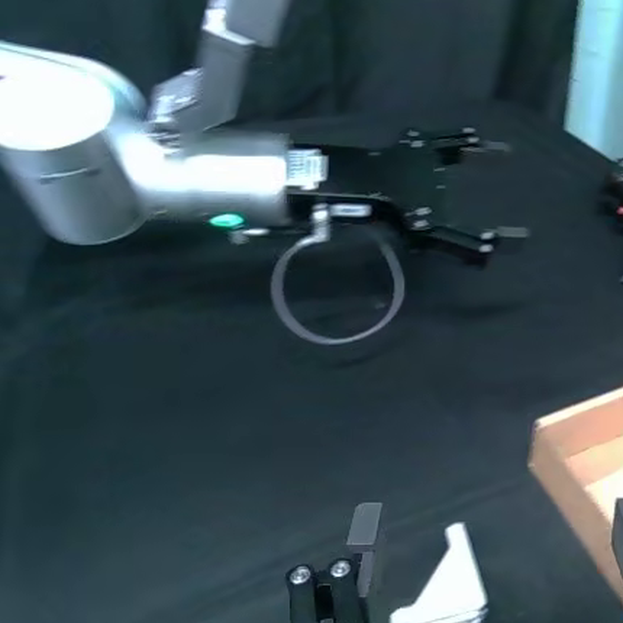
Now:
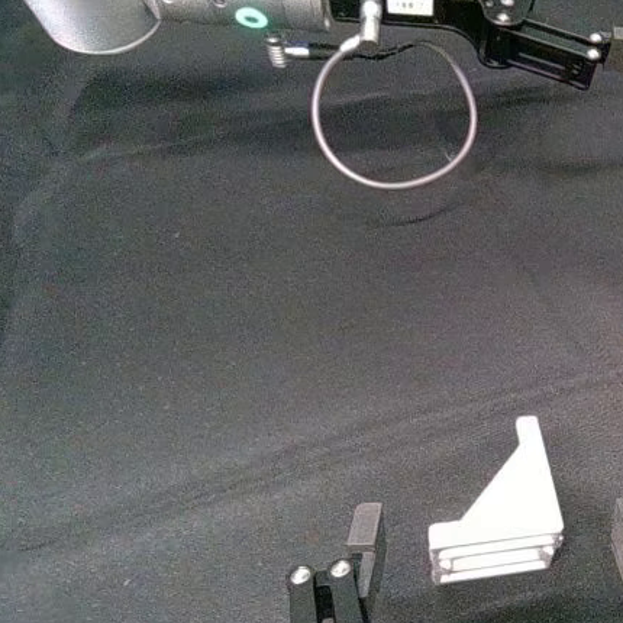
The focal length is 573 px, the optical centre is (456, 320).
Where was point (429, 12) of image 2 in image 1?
[365, 214]
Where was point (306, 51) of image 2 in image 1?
[261, 231]
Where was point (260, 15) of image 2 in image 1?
[231, 219]
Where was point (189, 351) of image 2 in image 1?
[173, 488]
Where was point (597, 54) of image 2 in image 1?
[488, 248]
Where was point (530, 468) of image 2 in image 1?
[460, 563]
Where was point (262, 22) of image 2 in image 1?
[233, 223]
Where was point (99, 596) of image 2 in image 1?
out of view
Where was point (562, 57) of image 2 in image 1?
[463, 249]
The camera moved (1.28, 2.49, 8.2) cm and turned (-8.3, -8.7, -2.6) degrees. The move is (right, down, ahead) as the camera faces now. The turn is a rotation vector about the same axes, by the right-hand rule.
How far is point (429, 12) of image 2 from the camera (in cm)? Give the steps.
Same point in image 1: (365, 214)
Lens distortion: small
Without the rotation = (365, 214) rotated by (8.3, 8.7, 2.6) degrees = (458, 125)
Parallax in y = 125 - 12 = 113 px
Pixels from centre = 125 - 320 = -195 px
Depth = (focal length * move down - pixels from centre * move ahead) / parallax = (573 * 2.49 - (-195) * 8.2) / 113 = (1426.77 - (-1599)) / 113 = 3025.77 / 113 = 26.8 cm
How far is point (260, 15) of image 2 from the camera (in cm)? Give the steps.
Same point in image 1: (231, 219)
Lens distortion: small
Without the rotation = (231, 219) rotated by (8.3, 8.7, 2.6) degrees = (327, 129)
Parallax in y = 129 - 15 = 114 px
Pixels from centre = 129 - 320 = -191 px
Depth = (focal length * move down - pixels from centre * move ahead) / parallax = (573 * 2.49 - (-191) * 8.2) / 114 = (1426.77 - (-1566.2)) / 114 = 2992.97 / 114 = 26.3 cm
